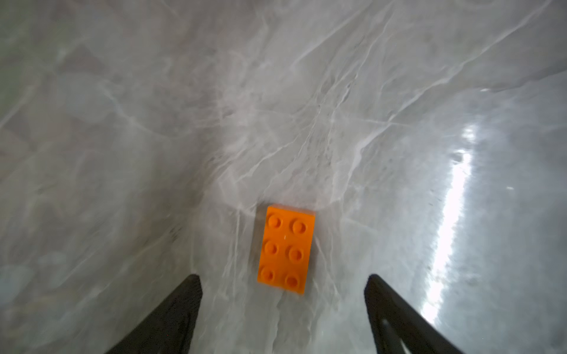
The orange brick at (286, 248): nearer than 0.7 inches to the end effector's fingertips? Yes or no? no
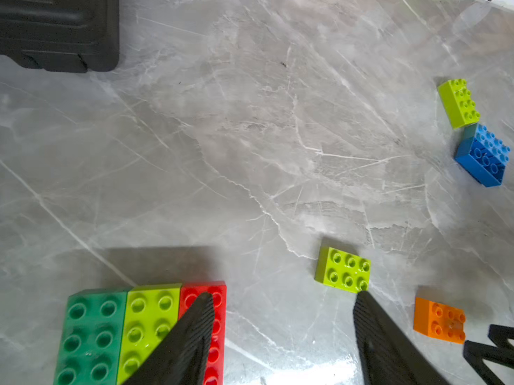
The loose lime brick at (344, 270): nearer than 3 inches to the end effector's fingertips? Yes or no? no
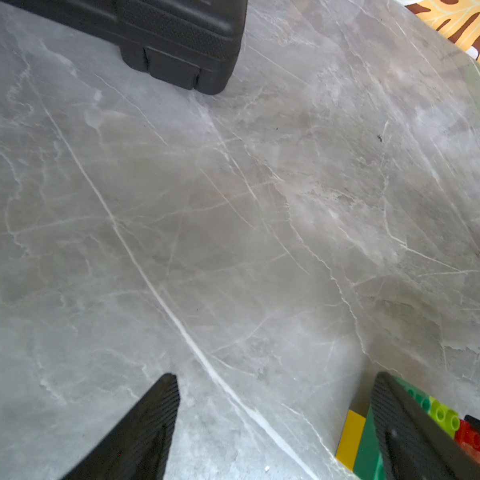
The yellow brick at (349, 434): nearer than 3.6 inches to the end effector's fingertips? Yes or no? no
